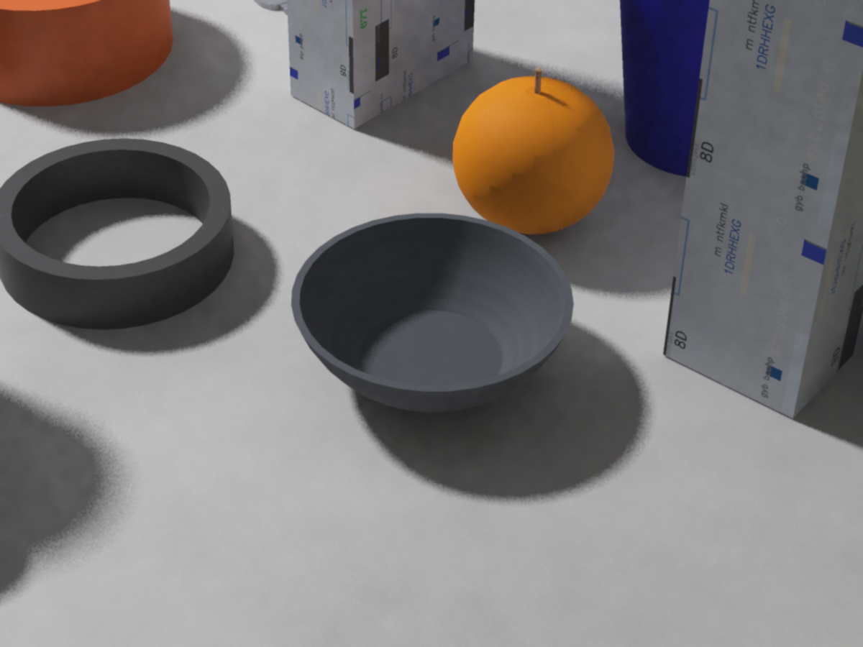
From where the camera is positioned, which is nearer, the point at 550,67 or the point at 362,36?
the point at 362,36

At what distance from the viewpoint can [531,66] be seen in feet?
2.688

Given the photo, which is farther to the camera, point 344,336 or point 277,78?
point 277,78

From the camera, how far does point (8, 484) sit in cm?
60.9

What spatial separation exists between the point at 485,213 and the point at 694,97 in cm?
10.0

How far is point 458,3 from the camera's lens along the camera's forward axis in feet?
2.601

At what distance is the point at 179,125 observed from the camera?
0.778 metres

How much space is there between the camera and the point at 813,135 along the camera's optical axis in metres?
0.570

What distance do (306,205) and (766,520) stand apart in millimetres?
239

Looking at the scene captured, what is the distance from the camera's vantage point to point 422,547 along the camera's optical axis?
1.936ft

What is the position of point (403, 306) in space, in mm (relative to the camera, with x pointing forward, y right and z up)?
(677, -11, 6)

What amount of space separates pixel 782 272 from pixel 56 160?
29.3 centimetres

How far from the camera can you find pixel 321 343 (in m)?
0.640

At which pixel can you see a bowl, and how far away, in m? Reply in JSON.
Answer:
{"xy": [431, 310], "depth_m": 0.678}

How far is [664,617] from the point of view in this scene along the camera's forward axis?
569 millimetres

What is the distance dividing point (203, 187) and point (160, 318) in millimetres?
62

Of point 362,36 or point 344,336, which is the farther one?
point 362,36

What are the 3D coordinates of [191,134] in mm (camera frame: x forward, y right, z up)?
(772, -103, 81)
